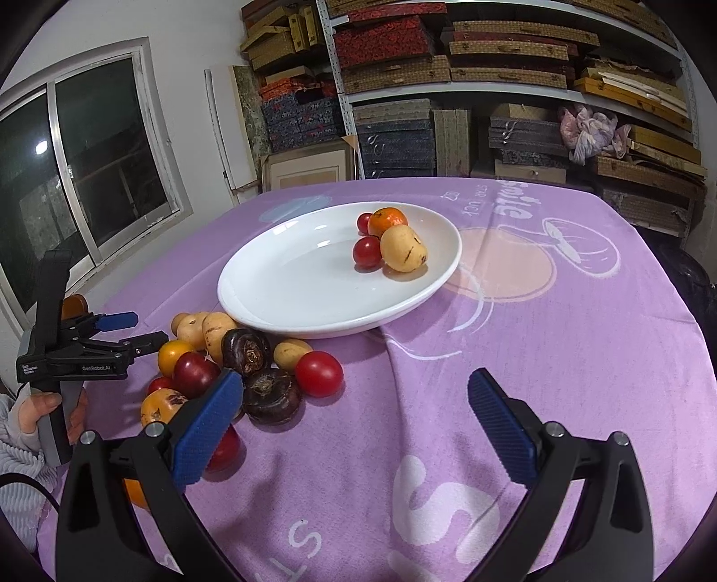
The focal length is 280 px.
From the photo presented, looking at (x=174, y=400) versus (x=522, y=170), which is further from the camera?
(x=522, y=170)

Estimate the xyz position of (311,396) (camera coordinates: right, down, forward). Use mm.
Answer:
(-28, 66, 169)

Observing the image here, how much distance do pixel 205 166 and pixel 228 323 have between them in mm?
1508

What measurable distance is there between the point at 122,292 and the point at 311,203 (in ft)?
1.53

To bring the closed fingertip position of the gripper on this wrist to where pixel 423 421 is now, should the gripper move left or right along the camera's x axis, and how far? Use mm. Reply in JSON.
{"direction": "right", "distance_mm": 38}

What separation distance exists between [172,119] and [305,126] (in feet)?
2.61

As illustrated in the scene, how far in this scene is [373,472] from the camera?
131 millimetres

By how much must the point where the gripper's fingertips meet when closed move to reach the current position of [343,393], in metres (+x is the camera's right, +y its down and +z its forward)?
(-0.009, 0.031, 0.051)

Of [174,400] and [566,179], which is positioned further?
[566,179]

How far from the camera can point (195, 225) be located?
1313 millimetres

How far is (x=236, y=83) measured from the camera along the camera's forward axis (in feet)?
3.96

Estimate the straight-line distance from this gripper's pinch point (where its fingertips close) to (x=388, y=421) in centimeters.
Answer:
5.3

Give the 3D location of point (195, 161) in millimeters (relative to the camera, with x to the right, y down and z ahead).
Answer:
(-886, -740, 1210)

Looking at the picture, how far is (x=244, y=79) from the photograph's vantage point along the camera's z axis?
4.074 feet

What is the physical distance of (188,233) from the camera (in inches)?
50.63

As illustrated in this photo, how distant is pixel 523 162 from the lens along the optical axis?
3.119ft

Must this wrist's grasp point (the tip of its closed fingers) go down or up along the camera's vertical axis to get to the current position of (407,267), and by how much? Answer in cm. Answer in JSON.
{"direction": "up", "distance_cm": 6.2}

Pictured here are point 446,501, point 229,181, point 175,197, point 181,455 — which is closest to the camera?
point 181,455

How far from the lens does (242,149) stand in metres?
1.43

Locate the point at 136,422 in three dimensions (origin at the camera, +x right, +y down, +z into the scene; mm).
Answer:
(-201, 118, 173)

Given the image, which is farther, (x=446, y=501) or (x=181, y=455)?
(x=446, y=501)

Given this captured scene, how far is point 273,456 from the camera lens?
0.15 meters

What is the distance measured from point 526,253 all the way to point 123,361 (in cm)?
41.6

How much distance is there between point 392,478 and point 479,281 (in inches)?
7.78

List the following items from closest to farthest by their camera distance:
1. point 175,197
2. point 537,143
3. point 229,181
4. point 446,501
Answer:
point 446,501, point 537,143, point 175,197, point 229,181

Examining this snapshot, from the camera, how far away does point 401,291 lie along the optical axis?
0.808 ft

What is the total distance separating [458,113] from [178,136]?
143.1cm
